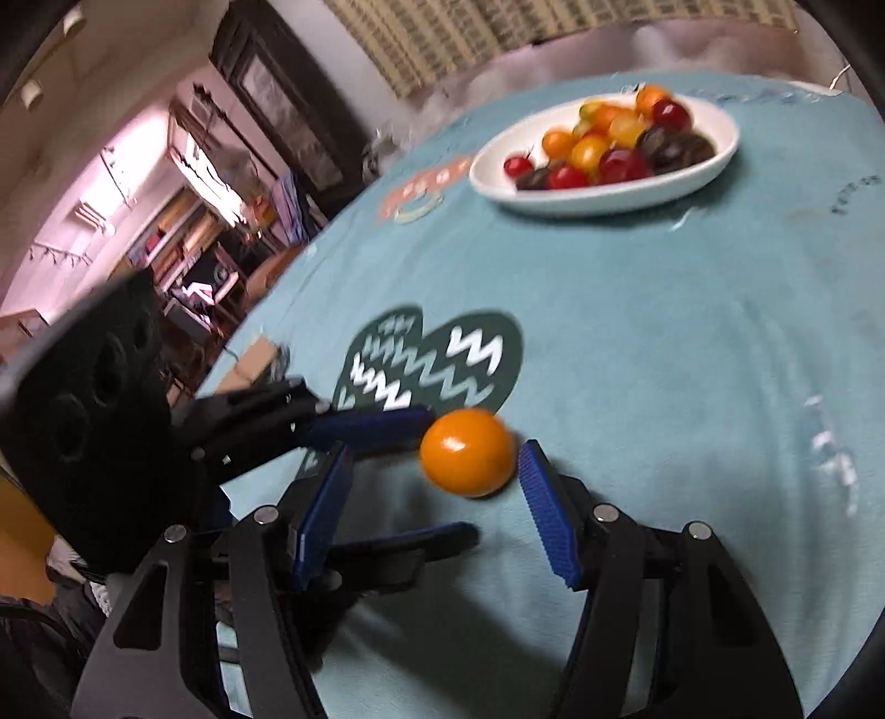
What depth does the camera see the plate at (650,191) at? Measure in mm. About 157 millimetres
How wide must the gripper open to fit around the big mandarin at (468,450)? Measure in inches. About 1.4 inches
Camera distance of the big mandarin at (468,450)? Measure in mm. About 124 millimetres
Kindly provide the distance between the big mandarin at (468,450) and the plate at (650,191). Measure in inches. About 7.1 inches
